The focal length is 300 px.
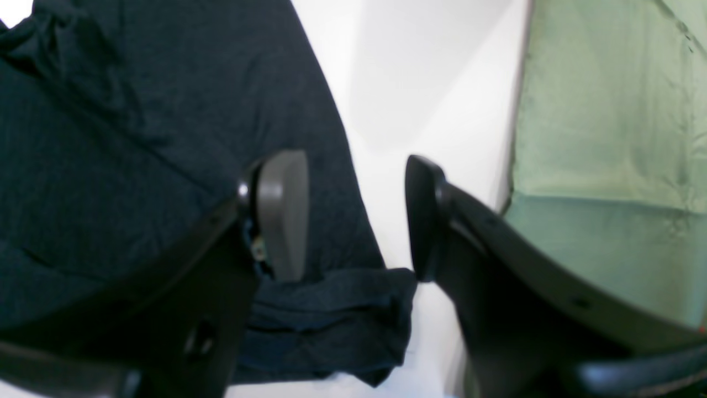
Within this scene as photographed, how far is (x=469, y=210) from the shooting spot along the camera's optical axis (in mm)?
83

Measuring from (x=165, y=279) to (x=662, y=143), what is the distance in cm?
55.4

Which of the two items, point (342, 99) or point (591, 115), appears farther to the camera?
point (591, 115)

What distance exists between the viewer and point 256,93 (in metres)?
0.196

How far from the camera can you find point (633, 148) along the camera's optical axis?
14.13 inches

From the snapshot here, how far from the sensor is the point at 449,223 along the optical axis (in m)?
0.086

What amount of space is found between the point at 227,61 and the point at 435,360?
28.5 centimetres

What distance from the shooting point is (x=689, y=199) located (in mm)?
422

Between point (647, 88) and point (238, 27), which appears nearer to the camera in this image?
point (238, 27)

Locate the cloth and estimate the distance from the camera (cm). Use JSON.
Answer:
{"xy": [138, 139], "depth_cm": 17.3}

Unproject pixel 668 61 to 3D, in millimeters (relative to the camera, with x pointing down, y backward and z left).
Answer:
(-180, -386, -409)

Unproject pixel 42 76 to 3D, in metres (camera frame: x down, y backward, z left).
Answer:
(-0.065, -0.156, 0.164)

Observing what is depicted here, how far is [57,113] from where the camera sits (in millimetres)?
159

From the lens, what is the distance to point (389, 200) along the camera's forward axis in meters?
0.238

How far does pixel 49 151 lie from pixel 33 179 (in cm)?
1.7

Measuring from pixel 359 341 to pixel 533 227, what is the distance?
7.97 inches

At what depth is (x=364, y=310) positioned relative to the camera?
23.4 cm
